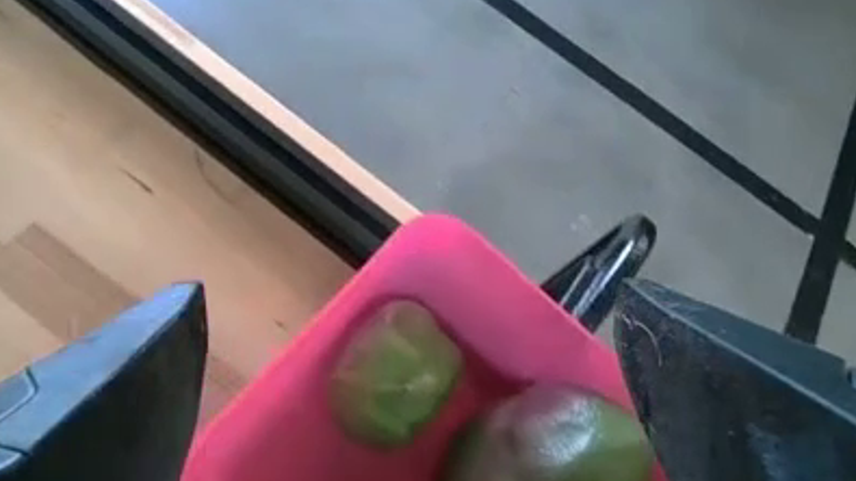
- For 'the gripper does not have the black rail at pixel (172, 72) on its ___ side' to be accurate in the camera view, which word goes in the blank, left or right?
- right
- If you covered the left half of this photo with your hand, would most of the black rail at pixel (172, 72) still be visible?
- no
